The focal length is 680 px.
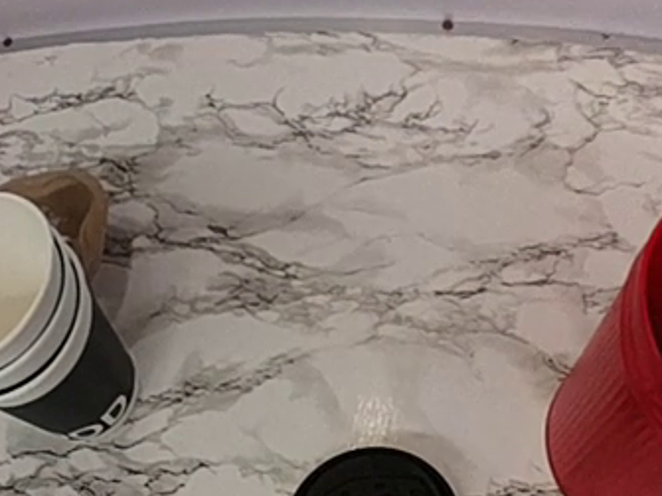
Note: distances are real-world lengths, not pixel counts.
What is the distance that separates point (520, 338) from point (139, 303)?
9.07 inches

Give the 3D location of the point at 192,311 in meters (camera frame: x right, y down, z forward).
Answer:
(-0.083, 0.038, 0.405)

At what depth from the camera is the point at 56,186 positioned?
0.414 meters

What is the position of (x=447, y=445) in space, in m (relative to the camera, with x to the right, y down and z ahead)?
(0.064, 0.103, 0.349)

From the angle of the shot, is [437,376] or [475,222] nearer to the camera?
[437,376]

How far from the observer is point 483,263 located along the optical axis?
405 millimetres

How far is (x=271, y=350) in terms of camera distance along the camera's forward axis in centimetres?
38.6

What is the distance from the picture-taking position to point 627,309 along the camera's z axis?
232mm

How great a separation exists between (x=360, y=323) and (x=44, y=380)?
0.185m

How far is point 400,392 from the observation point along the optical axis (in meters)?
0.367

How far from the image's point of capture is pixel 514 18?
53.1 centimetres

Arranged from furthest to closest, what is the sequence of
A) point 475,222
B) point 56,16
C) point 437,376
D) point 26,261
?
1. point 56,16
2. point 475,222
3. point 437,376
4. point 26,261

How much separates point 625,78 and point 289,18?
0.884 feet

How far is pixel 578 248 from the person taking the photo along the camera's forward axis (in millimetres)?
405

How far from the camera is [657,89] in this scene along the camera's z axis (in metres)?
0.469

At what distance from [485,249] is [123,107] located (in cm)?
29.2

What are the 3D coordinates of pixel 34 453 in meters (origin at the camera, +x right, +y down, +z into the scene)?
(-0.173, 0.120, 0.362)

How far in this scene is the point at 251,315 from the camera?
0.400 m

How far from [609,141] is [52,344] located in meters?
0.377

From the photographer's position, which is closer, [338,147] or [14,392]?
[14,392]

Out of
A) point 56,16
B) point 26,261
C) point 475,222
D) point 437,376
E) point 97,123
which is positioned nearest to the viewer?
point 26,261

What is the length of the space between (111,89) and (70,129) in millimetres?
48

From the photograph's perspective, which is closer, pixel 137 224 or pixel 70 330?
pixel 70 330
